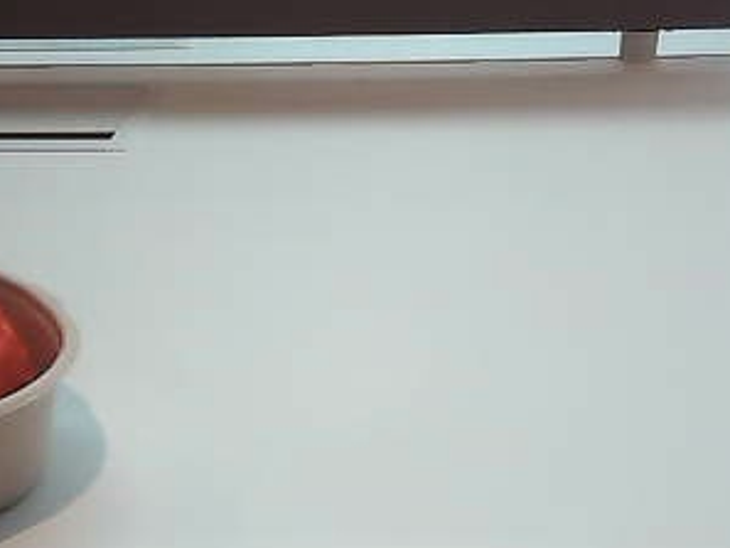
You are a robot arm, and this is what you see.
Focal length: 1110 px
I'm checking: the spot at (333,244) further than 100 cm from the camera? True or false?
false

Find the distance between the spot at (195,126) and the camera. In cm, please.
About 66.5 cm.

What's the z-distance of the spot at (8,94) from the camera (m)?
Roughly 0.725 m.

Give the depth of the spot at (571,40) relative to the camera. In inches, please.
I'd say 29.8 in.

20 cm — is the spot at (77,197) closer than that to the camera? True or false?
false

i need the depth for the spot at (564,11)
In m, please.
I'd estimate 0.722 m.

